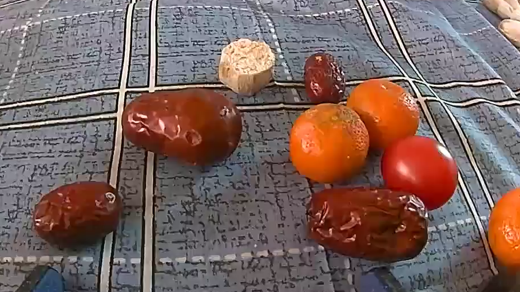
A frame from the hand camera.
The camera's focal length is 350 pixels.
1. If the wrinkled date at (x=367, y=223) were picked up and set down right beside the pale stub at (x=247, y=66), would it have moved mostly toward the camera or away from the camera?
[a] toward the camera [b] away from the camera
b
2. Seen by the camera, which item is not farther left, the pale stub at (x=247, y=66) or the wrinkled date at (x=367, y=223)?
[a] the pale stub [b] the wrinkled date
b
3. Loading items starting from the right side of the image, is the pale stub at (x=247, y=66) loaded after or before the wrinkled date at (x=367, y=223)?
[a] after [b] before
a
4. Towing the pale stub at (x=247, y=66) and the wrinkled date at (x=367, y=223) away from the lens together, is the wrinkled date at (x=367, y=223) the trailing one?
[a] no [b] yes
b
